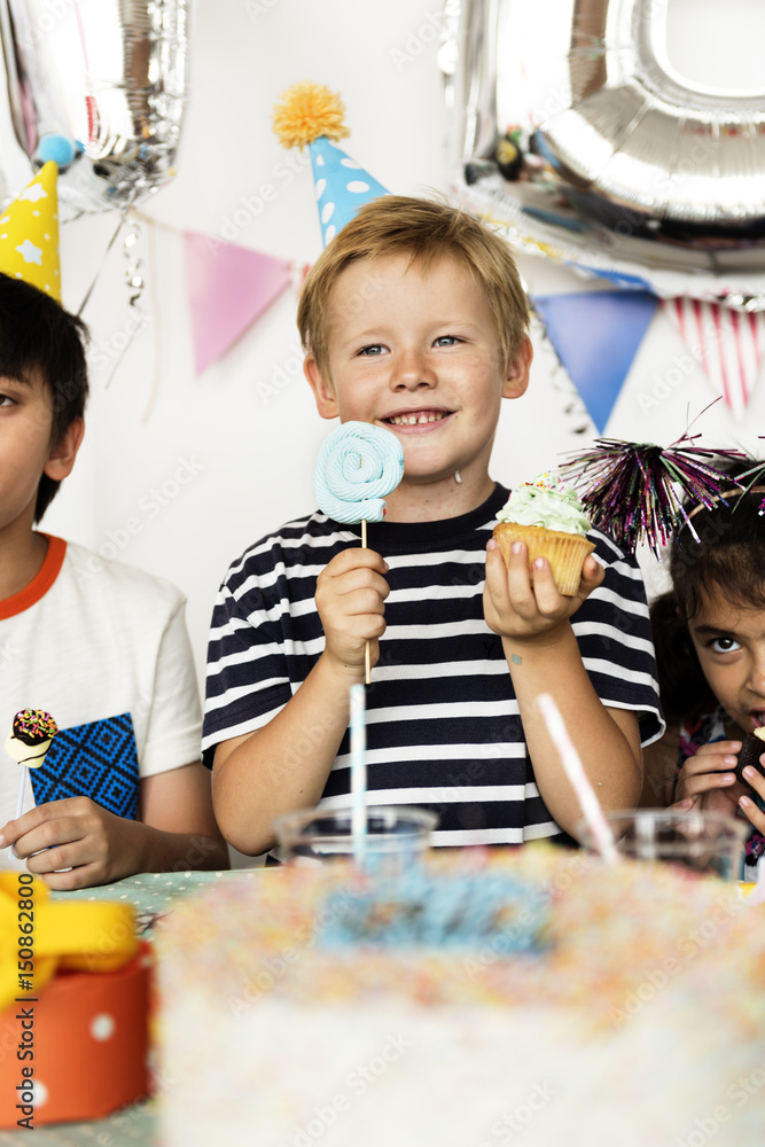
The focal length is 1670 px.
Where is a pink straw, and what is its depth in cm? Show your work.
Pixel: (578, 779)
Endpoints: (541, 693), (614, 863)
Span in the image = √((614 − 541)² + (863 − 693)²) = 185 px
True span ≈ 10.9 cm
Depth = focal length × true span ÷ span in the image = 1670 × 10.9 ÷ 185 = 98.4 cm
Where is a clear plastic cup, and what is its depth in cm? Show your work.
Pixel: (678, 839)
Endpoints: (579, 825), (742, 849)
Span in the image = √((742 − 579)² + (849 − 825)²) = 165 px
True span ≈ 9.5 cm
Depth = focal length × true span ÷ span in the image = 1670 × 9.5 ÷ 165 = 96.2 cm
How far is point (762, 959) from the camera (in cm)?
91.6
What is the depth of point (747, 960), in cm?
90.9
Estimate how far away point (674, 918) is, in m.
0.911
